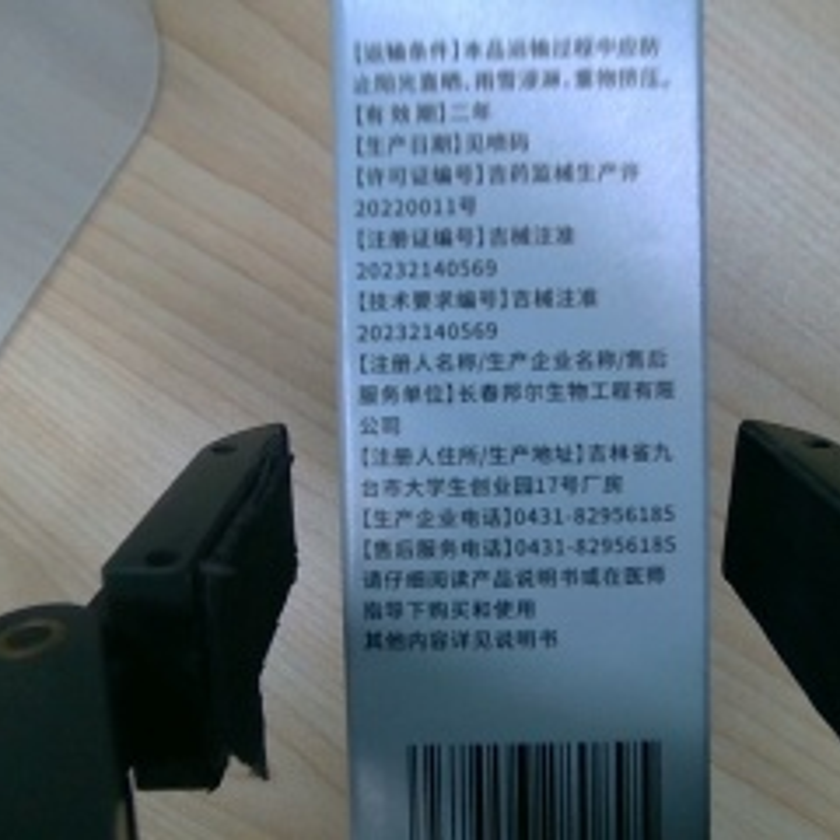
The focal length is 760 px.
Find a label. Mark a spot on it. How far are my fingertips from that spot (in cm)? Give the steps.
Where the fingertips would meet: at (506, 464), depth ≈ 11.2 cm
Label: at (516, 106), depth ≈ 7.1 cm
Ahead = object depth - fingertip depth = 7.1 - 11.2 = -4.1 cm
Right of the fingertips ≈ -0.2 cm
Down from the fingertips ≈ -3.6 cm
Straight-line distance = √(ahead² + right² + down²) = √((-4.1)² + (-0.2)² + (-3.6)²) = 5.5 cm
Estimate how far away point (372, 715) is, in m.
0.074
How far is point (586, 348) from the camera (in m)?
0.071
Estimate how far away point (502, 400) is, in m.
0.072
